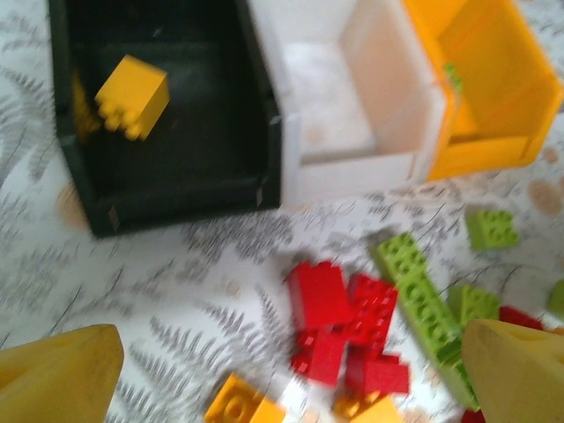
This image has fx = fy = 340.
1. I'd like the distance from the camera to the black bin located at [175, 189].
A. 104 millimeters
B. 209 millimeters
B.
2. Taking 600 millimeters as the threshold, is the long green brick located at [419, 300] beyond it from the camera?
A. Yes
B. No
B.
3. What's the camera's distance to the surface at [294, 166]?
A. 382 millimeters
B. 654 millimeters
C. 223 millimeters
C.
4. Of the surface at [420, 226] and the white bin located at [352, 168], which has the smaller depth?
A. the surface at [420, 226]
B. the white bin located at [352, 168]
B.
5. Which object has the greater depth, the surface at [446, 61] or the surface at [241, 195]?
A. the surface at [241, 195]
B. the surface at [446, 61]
B.
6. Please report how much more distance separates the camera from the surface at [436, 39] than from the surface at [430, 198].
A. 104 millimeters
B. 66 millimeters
B.
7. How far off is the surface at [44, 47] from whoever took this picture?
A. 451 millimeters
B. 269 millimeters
B.
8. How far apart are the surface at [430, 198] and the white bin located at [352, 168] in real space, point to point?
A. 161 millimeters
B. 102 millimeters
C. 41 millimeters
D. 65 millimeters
B.
